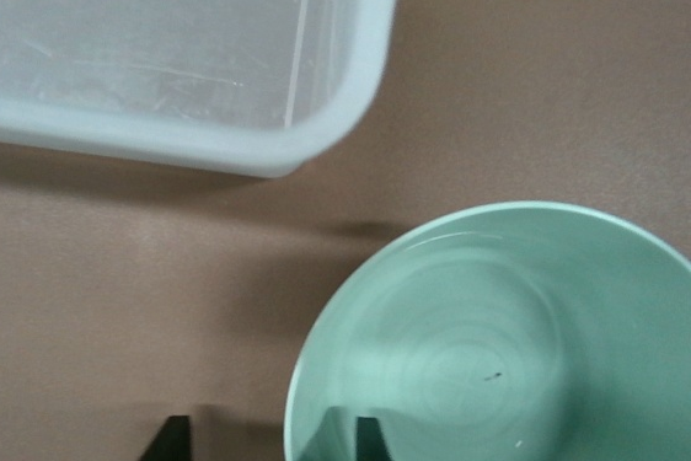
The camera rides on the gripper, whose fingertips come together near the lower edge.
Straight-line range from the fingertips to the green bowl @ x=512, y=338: 9 cm.
